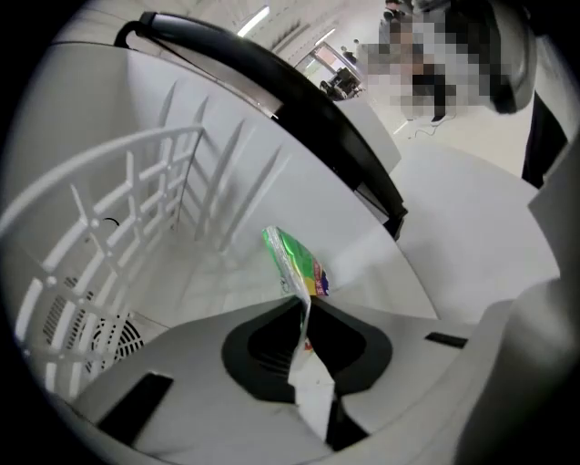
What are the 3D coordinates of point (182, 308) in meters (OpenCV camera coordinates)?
(-0.139, 0.098, 0.141)

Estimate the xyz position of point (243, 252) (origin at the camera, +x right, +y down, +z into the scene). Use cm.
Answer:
(-7.2, 3.0, 20.7)

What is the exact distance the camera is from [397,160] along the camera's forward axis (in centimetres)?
16.7

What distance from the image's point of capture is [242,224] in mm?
171

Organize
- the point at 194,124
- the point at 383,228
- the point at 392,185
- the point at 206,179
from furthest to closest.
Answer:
the point at 383,228 → the point at 392,185 → the point at 206,179 → the point at 194,124

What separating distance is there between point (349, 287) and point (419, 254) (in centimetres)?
12.2

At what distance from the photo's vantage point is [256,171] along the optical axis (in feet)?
0.417

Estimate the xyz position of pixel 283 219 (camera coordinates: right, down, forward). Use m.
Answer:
(-0.008, -0.016, 0.166)

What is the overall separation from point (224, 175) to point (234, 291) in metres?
0.167

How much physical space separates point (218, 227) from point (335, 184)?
15.7 centimetres

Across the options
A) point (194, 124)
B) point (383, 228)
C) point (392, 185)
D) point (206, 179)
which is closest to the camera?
point (194, 124)

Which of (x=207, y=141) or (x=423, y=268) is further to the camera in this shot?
(x=423, y=268)

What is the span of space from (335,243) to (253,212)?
0.407ft

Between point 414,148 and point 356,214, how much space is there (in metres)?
0.291

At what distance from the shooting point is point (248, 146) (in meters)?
0.111

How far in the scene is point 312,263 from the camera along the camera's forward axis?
0.426 ft

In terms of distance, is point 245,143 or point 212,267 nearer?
point 245,143

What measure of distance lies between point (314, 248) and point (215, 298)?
0.538ft

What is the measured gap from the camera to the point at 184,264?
0.175 metres

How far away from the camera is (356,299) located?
0.536 ft

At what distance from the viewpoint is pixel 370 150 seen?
12.8cm

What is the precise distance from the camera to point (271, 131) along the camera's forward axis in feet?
0.341

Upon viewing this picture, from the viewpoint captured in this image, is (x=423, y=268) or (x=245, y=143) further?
(x=423, y=268)
